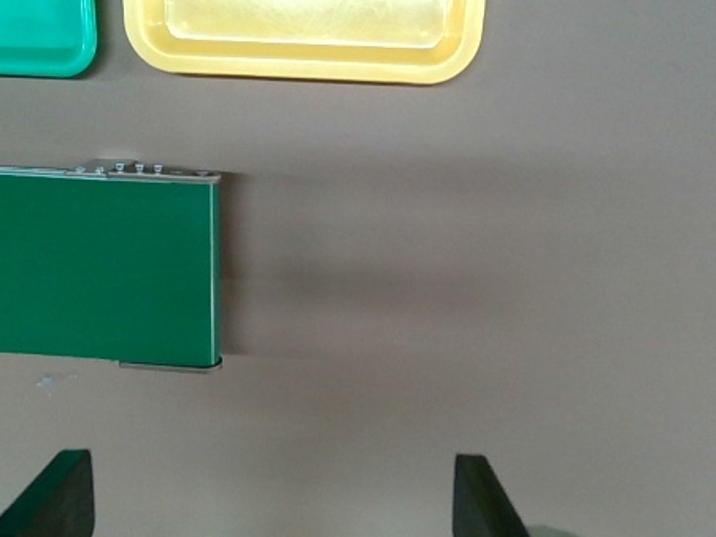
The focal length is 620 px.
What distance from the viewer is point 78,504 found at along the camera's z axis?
0.141m

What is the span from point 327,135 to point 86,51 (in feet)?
0.649

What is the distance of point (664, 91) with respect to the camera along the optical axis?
19.03 inches

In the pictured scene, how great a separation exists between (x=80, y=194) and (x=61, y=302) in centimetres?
9.1

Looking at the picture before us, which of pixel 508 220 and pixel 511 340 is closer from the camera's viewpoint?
pixel 508 220

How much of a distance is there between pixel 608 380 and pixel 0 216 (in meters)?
0.529

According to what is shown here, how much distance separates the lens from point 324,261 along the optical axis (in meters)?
0.532

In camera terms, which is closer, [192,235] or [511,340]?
[192,235]

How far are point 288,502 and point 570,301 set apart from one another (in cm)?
33.5

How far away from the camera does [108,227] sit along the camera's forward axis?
0.452 m

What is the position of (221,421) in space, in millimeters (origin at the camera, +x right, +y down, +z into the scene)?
(-131, 147, 588)

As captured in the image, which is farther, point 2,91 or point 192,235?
point 2,91

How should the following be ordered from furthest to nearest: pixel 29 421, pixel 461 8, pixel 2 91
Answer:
pixel 29 421 > pixel 2 91 > pixel 461 8

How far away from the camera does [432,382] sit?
1.869ft

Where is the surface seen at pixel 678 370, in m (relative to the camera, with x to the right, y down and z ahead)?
(0.284, 0.090, 0.563)

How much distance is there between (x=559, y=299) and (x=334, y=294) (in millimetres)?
195

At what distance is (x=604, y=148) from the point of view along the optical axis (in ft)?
1.634

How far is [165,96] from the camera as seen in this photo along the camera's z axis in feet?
1.596

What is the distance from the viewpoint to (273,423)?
0.588 meters

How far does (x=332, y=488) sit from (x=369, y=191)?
0.983 ft

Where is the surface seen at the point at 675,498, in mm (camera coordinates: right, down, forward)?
(302, 218, 608)

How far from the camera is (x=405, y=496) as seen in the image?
24.13 inches

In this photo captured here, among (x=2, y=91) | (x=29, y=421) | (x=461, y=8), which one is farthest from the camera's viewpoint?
(x=29, y=421)
